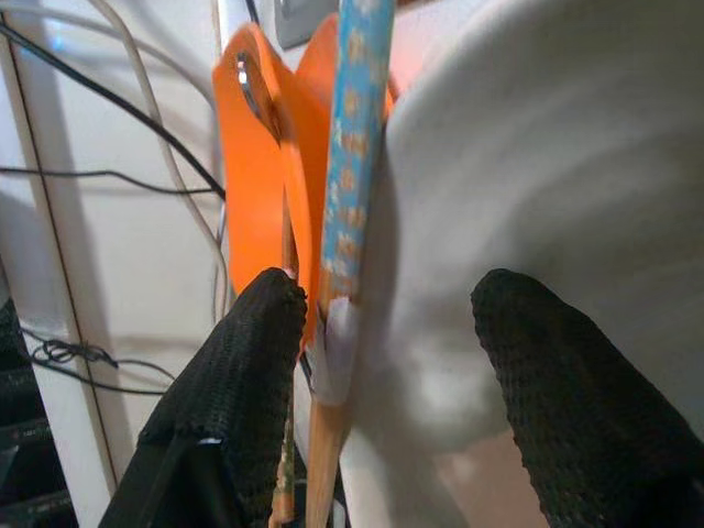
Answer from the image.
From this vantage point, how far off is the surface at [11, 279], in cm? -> 38.9 centimeters
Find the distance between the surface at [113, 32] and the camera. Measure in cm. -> 38.3 centimeters
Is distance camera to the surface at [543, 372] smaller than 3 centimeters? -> no
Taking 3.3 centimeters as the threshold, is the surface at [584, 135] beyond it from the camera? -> yes
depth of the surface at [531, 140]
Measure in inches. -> 3.2 inches
